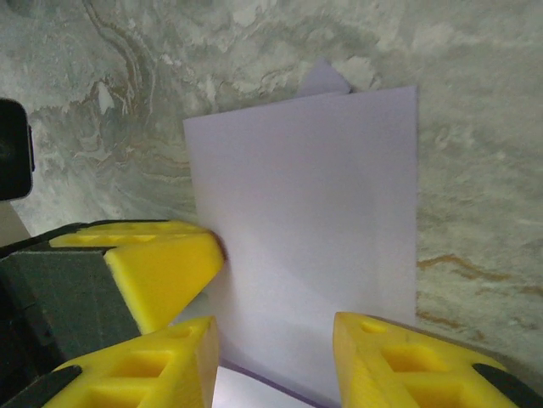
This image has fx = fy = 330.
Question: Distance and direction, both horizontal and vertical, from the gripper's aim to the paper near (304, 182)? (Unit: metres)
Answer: It needs 0.009 m to the right and 0.034 m up.

